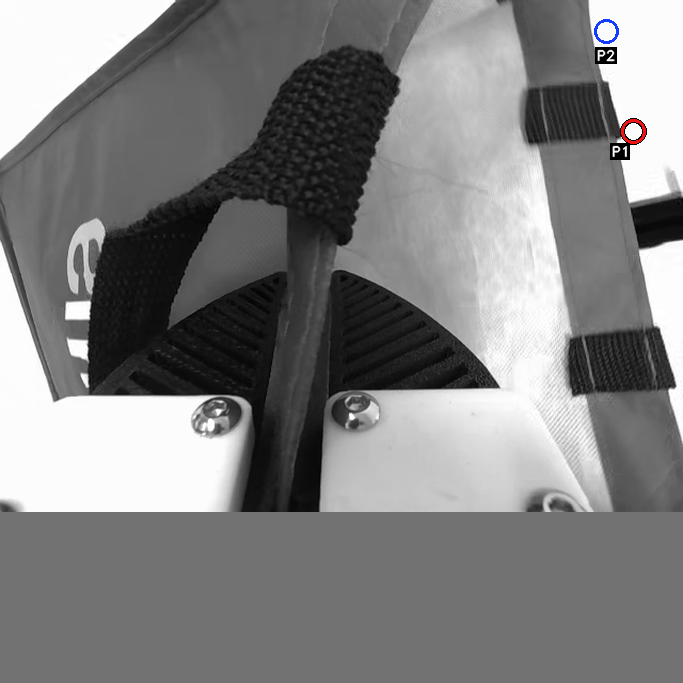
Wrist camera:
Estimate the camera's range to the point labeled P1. 34.3 cm
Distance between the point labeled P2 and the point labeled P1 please 8.3 cm
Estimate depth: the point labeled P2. 33.0 cm
